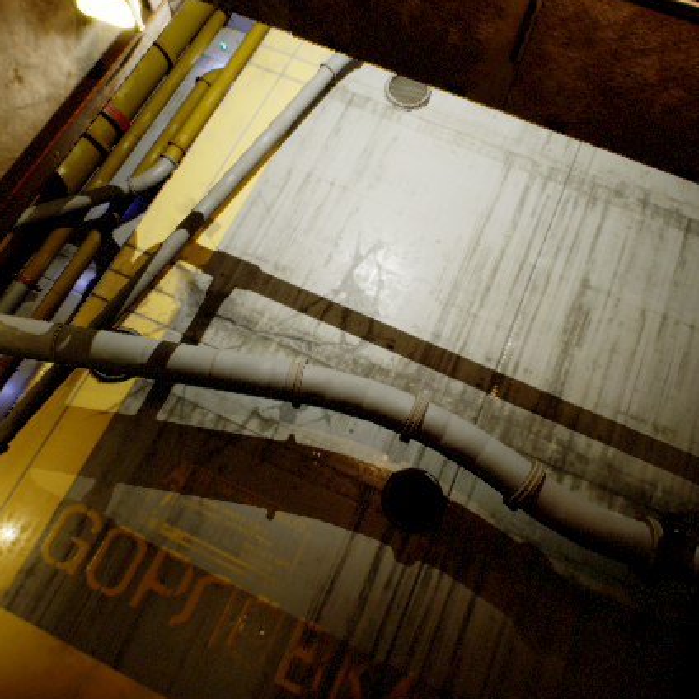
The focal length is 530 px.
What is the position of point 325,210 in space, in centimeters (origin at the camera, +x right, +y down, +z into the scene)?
(-38, -227, 847)

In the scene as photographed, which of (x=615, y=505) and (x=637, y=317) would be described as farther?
(x=637, y=317)

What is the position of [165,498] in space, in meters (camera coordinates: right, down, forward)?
(-2.44, 1.97, 7.11)

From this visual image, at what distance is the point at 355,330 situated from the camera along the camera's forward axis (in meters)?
7.85

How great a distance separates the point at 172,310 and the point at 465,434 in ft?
15.3

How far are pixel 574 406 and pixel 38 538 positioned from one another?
24.4 ft

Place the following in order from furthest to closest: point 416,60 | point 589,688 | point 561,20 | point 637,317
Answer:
point 637,317, point 589,688, point 416,60, point 561,20

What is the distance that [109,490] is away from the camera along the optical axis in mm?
7138

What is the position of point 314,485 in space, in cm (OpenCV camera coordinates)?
(-47, 182, 718)

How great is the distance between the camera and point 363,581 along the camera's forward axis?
269 inches

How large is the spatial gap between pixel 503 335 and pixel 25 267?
7394mm

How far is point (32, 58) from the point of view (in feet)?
5.17

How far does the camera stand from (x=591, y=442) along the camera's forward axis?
737cm

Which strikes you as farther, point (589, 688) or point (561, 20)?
point (589, 688)

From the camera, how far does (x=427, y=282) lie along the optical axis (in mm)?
8100

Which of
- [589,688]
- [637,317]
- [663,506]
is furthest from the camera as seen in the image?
[637,317]

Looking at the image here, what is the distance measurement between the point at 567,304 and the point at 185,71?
7795 millimetres

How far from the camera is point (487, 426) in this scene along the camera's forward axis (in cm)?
743

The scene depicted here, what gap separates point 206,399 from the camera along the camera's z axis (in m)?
7.52

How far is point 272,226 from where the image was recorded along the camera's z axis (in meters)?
8.37

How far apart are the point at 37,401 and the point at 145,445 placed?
1521mm

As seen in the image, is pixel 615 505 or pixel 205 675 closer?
pixel 205 675

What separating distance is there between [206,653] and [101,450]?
2946 millimetres
